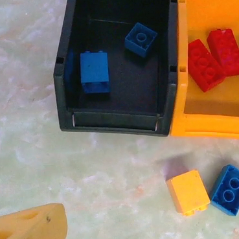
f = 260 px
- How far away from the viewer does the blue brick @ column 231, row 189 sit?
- 291 millimetres.
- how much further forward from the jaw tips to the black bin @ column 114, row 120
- I'd say 172 millimetres.
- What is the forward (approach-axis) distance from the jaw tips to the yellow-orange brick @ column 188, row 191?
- I'd say 131 millimetres.
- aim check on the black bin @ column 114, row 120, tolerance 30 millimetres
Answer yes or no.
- No.
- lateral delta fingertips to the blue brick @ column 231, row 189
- About 84 millimetres to the right.
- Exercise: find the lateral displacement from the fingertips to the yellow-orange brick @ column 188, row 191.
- Roughly 32 millimetres to the right for the yellow-orange brick @ column 188, row 191.
